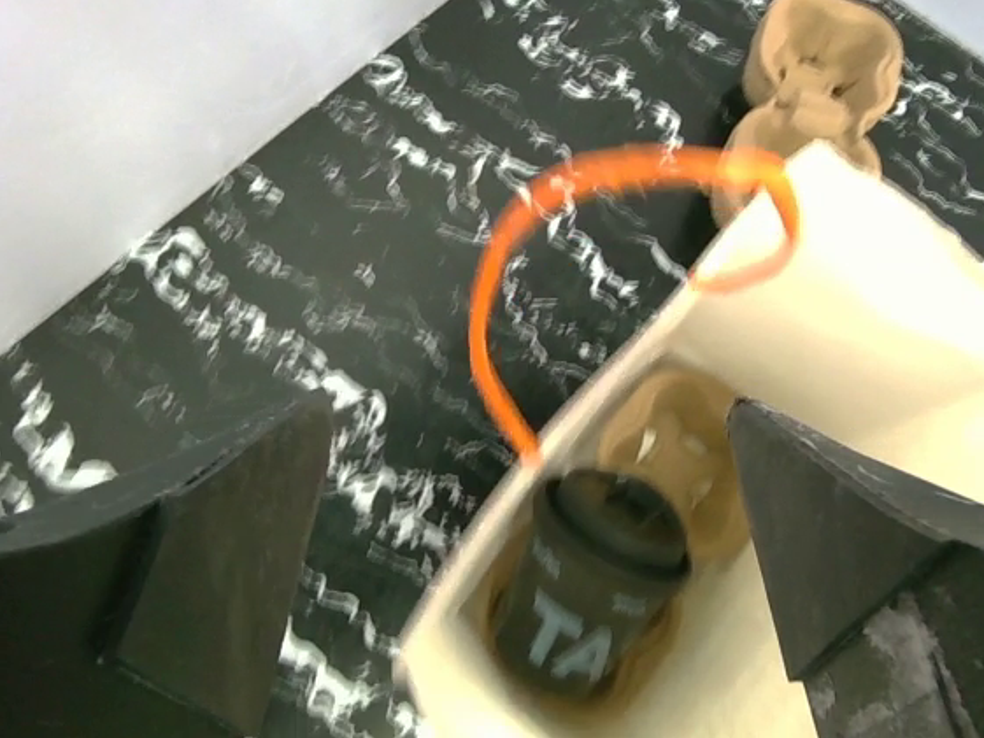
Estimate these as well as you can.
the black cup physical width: 73 millimetres
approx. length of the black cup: 114 millimetres
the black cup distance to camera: 318 millimetres
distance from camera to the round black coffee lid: 345 millimetres
